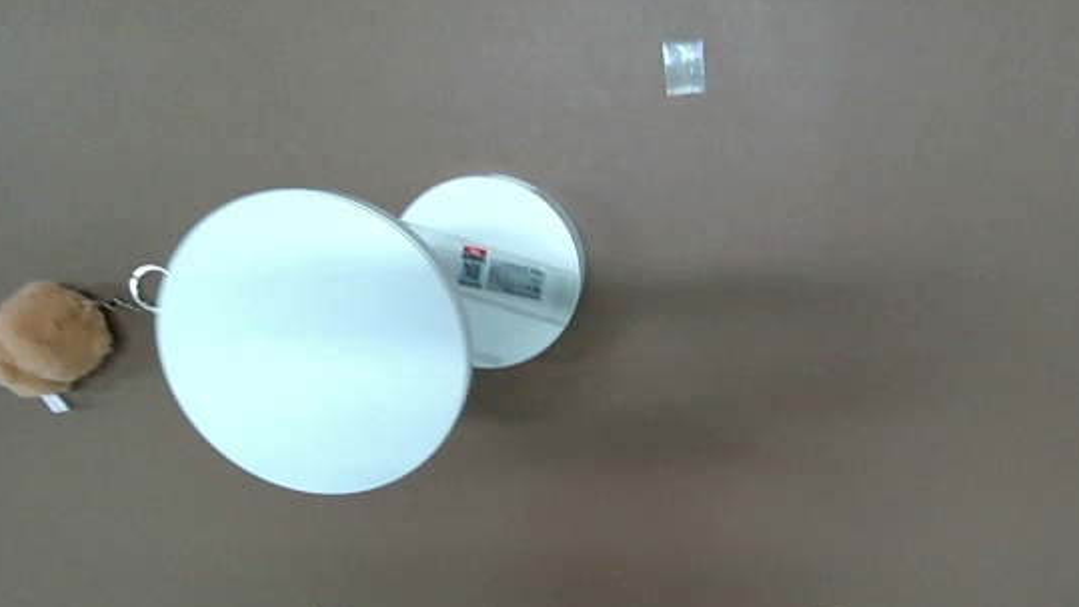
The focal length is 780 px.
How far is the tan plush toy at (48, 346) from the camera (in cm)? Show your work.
Actual span ≈ 6.5 cm
Edge pixels: (10, 296), (76, 384)
Span in pixels = √((76 - 10)² + (384 - 296)²) = 110 px
Distance = focal length · actual span / span in pixels = 780 · 6.5 / 110 = 46.1 cm
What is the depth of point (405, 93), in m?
0.474
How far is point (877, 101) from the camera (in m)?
0.473
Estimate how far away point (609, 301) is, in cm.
50.6
